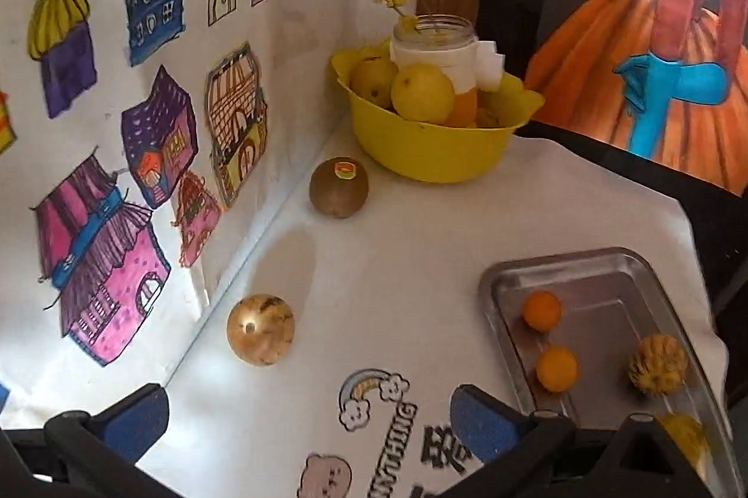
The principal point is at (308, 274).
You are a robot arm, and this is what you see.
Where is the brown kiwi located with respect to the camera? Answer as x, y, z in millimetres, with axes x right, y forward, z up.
(26, 388, 84)
